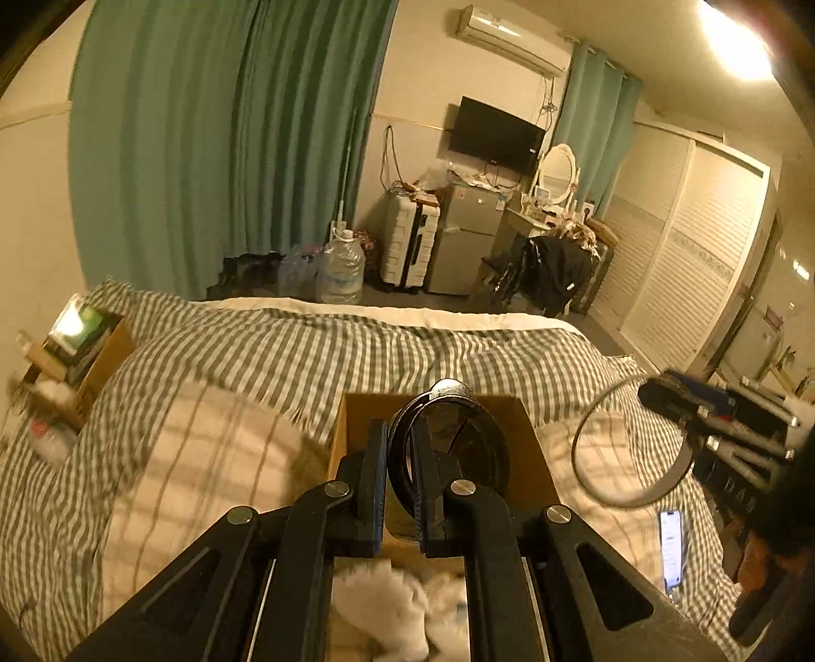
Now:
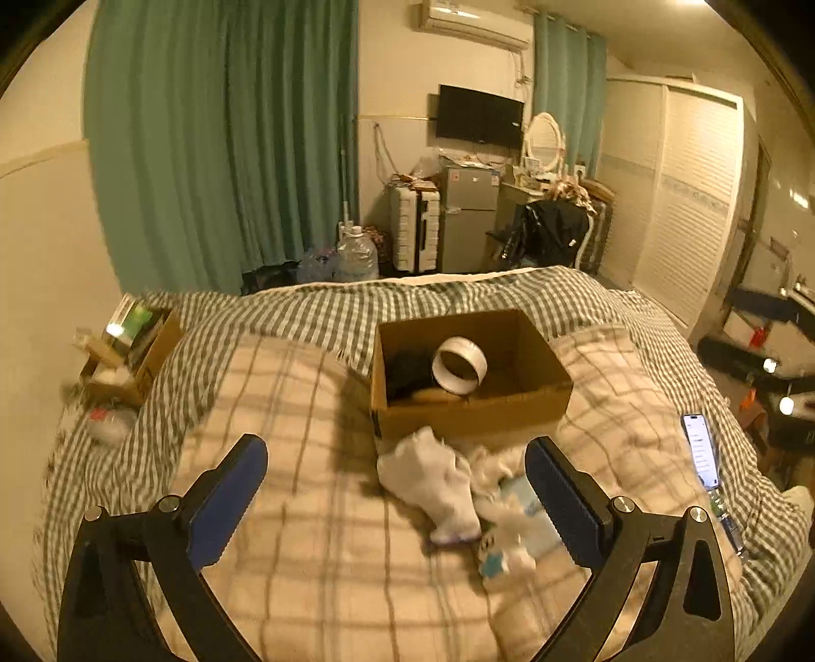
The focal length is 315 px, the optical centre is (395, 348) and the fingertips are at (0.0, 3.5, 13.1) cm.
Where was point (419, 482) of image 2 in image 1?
[370, 615]
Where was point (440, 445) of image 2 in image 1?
[398, 579]
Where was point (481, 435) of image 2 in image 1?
[446, 561]
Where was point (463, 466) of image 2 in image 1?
[420, 600]
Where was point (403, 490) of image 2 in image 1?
[352, 617]
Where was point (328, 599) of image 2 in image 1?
out of view
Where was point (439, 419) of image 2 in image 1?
[401, 551]
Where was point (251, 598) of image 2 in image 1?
out of view
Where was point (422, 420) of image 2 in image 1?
[380, 549]
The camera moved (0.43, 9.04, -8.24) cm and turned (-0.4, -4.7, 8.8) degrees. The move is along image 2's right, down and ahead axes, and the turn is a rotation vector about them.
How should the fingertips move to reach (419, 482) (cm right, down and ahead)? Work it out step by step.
Match in image 1: (370, 615)
Lens distortion: too large to triangulate
Estimated depth ≈ 26.8 cm
Right of the camera ≈ 2.2 cm
Down from the camera ≈ 12.2 cm
From the fingertips = (right, down, depth) - fingertips = (2.2, 12.2, 26.8) - (0.0, 3.5, 13.1) = (2.2, 8.7, 13.7) cm
Would the fingertips close on that exact spot? no
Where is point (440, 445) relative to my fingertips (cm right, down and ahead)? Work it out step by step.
Match in image 1: (398, 579)
Lens distortion: too large to triangulate
Estimated depth ≈ 28.6 cm
Right of the camera ≈ 4.3 cm
Down from the camera ≈ 9.2 cm
From the fingertips = (right, down, depth) - fingertips = (4.3, 9.2, 28.6) - (0.0, 3.5, 13.1) = (4.3, 5.7, 15.5) cm
Would the fingertips close on that exact spot? no
